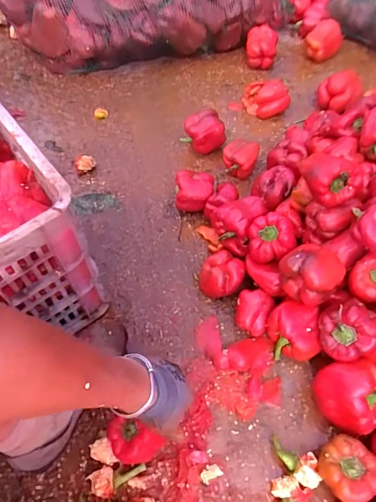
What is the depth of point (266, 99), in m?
0.970
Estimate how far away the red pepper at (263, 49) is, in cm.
111.7
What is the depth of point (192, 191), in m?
0.793
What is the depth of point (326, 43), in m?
1.089
